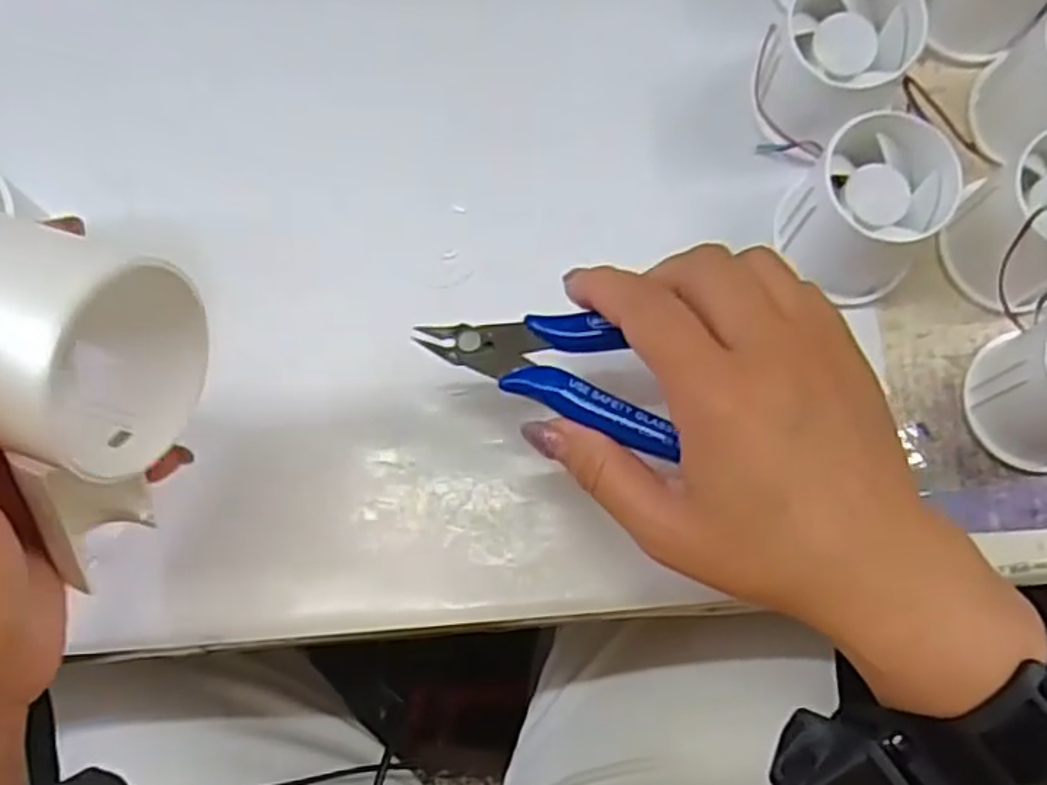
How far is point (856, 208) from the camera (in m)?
0.29
